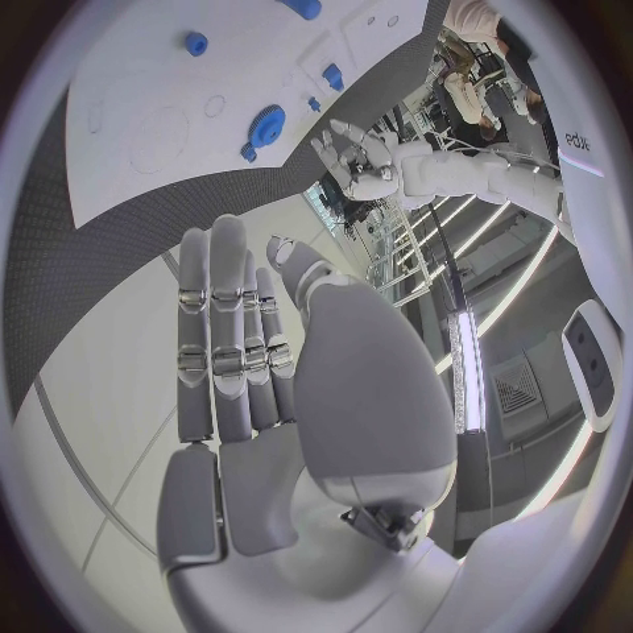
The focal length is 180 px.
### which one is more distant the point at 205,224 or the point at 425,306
The point at 425,306

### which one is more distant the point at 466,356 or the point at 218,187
The point at 466,356

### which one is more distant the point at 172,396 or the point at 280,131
The point at 172,396

